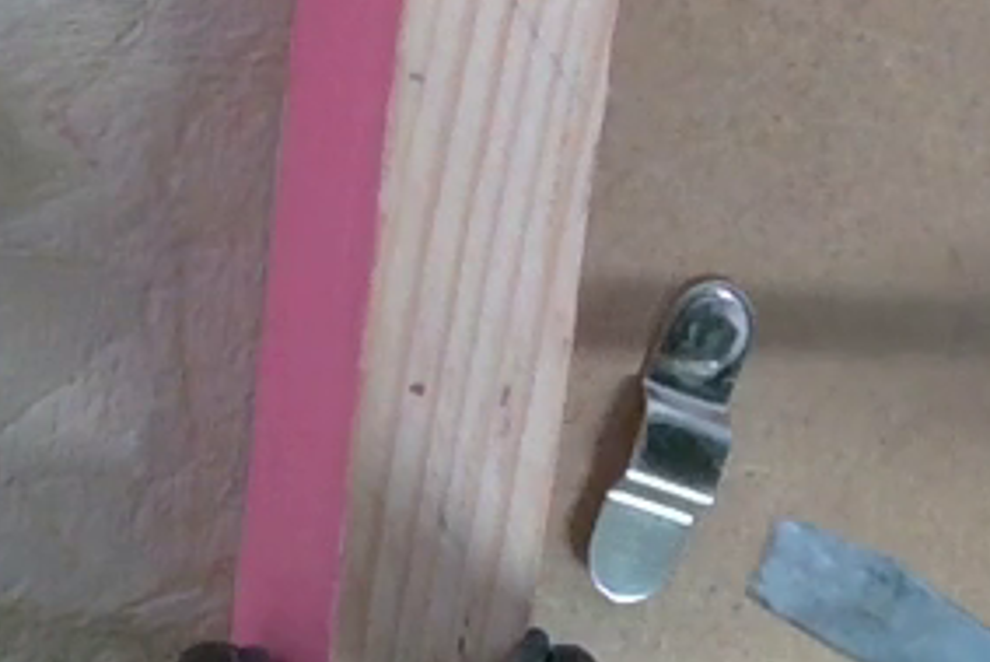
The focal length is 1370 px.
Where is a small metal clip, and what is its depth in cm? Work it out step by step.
Pixel: (683, 446)
Edges: (626, 601), (727, 283)
Span in the image = √((727 - 626)² + (601 - 283)²) = 334 px
True span ≈ 2.4 cm
Distance from the camera = focal length · true span / span in the image = 1370 · 2.4 / 334 = 9.8 cm
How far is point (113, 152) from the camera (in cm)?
9.2
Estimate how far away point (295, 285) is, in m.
0.091
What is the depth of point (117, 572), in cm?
9.8
